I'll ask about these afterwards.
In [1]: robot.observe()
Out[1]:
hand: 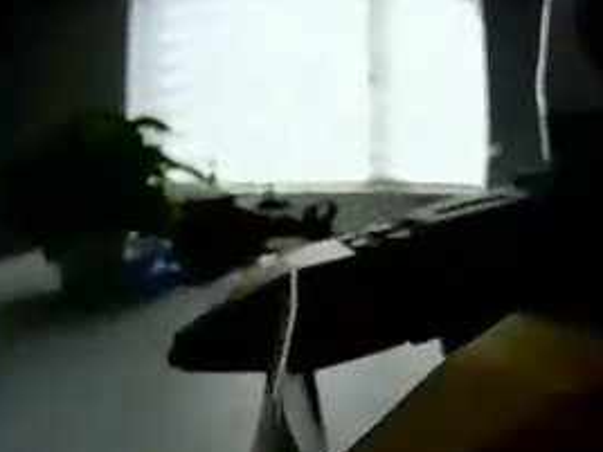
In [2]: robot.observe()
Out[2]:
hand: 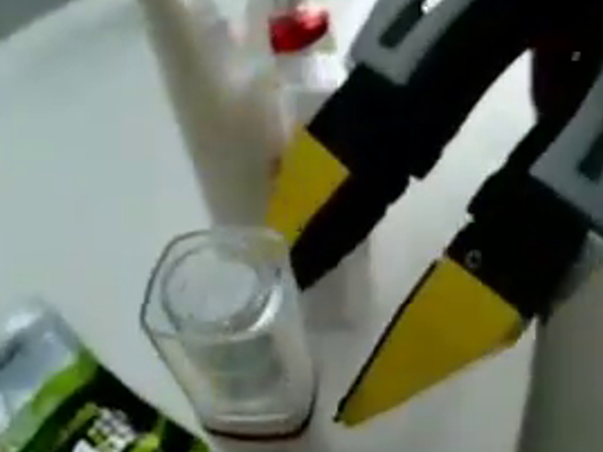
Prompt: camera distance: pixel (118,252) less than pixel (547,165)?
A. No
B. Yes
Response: A

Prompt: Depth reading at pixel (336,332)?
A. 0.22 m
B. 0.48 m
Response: A

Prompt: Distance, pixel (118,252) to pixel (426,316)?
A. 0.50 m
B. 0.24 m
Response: B

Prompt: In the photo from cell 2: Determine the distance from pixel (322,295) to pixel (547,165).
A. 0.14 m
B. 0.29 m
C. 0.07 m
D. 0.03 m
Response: A

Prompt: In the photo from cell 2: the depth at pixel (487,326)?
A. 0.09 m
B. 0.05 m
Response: A

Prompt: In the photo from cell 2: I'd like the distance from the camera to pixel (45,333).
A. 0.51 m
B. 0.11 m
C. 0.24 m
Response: C

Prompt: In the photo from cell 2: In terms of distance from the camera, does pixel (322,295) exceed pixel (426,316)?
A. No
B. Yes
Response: B

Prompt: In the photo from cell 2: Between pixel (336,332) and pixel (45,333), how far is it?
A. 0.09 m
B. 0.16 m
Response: B

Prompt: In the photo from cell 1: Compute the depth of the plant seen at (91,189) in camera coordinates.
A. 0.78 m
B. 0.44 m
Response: A

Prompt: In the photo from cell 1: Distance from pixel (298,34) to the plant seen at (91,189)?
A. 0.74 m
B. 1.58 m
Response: B

